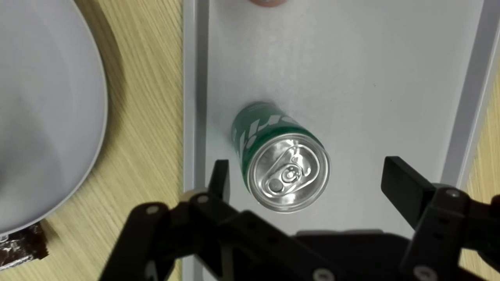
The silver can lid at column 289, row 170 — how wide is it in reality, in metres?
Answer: Roughly 0.052 metres.
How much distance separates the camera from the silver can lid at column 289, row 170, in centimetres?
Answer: Roughly 17.4 centimetres.
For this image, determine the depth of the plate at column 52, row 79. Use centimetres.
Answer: Roughly 23.7 centimetres.
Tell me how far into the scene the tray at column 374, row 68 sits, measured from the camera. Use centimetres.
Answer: Roughly 28.1 centimetres.
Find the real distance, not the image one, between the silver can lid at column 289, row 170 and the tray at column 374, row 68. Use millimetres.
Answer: Roughly 169 millimetres.
